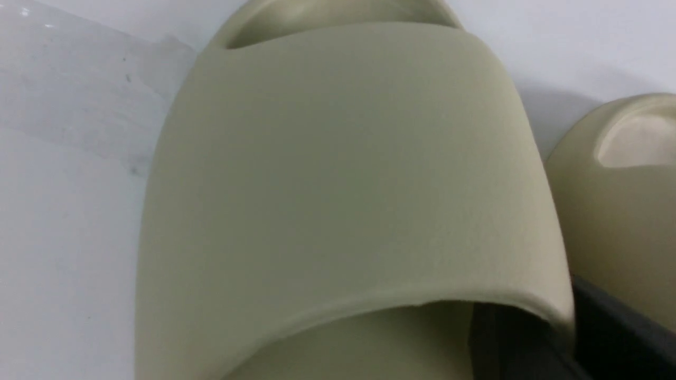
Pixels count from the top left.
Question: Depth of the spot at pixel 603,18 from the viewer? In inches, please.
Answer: 8.0 inches.

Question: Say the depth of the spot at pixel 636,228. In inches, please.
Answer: 5.2 inches.

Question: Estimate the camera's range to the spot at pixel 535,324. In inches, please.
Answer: 3.5 inches.

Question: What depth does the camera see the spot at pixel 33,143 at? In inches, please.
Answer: 6.3 inches.

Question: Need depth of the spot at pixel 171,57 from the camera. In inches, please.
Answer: 6.8 inches.

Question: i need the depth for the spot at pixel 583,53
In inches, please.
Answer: 7.7 inches.

